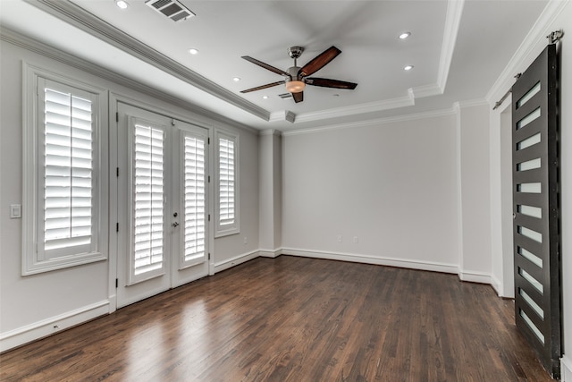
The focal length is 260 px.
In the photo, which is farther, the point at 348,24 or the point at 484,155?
the point at 484,155

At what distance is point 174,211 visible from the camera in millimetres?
3832

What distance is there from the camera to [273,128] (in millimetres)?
5605

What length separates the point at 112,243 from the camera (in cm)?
306

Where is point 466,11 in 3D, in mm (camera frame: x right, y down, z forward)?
(1405, -1402, 2037)

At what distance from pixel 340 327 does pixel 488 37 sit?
10.2 ft

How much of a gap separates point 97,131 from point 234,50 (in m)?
1.76

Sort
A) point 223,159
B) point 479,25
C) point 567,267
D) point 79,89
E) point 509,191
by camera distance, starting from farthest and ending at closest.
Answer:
point 223,159 > point 509,191 > point 79,89 > point 479,25 > point 567,267

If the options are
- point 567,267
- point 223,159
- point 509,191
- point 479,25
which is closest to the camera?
point 567,267

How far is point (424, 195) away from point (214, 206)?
374 centimetres

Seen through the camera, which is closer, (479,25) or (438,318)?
(479,25)

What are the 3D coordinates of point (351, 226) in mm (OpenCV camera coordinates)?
(1325, 721, 5266)

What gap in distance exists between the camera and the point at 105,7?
2141 millimetres

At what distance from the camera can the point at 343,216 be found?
534 cm

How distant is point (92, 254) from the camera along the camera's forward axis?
286 centimetres

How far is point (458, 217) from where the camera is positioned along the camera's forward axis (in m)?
4.31

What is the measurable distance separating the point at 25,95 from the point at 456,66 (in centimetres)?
436

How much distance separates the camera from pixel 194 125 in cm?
422

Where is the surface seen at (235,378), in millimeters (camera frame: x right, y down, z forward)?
(-377, 1401, 1948)

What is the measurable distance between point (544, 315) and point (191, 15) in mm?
3752

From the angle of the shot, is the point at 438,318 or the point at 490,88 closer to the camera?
the point at 438,318

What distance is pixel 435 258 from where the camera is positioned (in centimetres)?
456

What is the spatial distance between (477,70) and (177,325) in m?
4.42
